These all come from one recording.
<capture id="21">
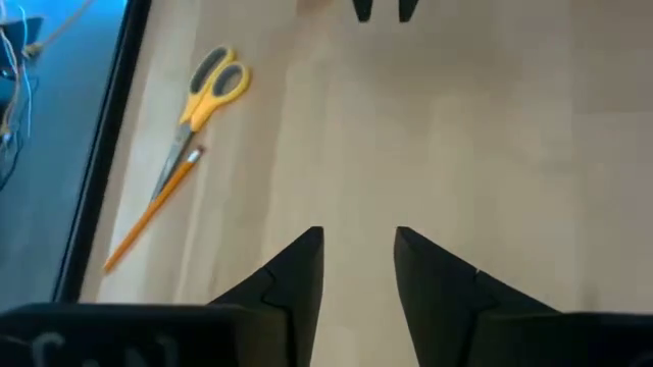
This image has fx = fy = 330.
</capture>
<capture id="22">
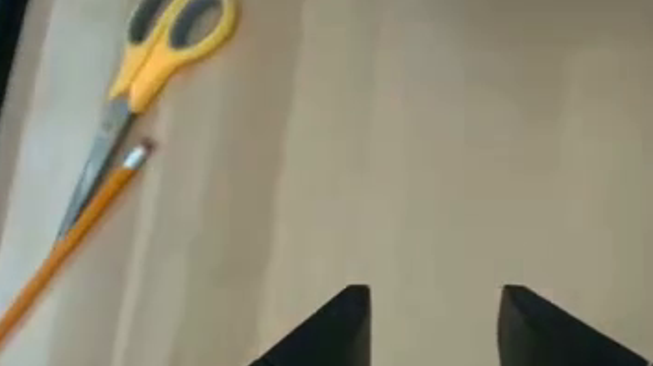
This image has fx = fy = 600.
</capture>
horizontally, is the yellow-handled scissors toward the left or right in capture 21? left
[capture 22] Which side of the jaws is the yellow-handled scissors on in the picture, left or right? left
